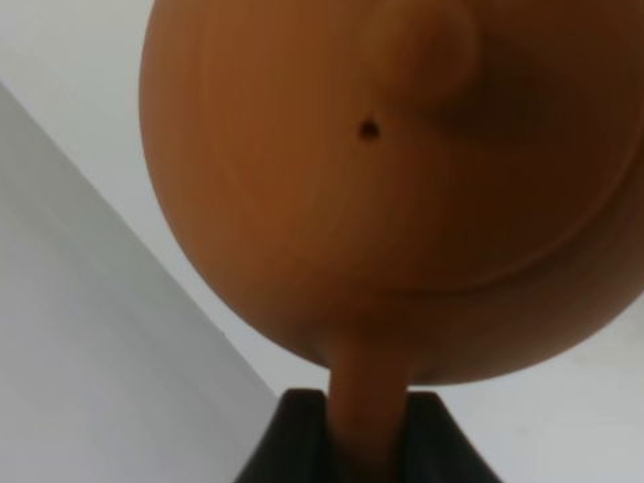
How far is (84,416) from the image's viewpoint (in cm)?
39.3

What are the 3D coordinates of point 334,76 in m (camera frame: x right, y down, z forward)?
(0.001, -0.018, 0.090)

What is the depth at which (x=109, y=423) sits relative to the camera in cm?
39.5

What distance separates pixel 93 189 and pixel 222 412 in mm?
127

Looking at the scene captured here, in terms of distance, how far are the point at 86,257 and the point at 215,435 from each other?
10.8 centimetres

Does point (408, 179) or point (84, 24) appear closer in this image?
point (408, 179)

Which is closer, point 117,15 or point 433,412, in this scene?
point 433,412

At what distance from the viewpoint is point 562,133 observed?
9.2 cm

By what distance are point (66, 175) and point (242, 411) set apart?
145mm

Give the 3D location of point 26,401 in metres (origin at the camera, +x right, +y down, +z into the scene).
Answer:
(-0.137, 0.074, 0.387)

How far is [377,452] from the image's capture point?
0.098 metres

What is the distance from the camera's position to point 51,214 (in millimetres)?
406

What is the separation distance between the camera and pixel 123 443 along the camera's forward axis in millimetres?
395

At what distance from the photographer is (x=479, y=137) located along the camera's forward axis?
0.296ft

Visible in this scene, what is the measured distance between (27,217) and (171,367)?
4.00 inches

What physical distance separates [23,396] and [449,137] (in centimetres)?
34.4

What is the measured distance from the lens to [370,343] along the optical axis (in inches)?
3.84

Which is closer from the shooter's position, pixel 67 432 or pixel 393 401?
pixel 393 401

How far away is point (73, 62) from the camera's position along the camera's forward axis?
1.179 feet

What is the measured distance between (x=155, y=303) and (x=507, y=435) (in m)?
0.186

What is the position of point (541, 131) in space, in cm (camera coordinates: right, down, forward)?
(2.5, -1.2, 9.2)
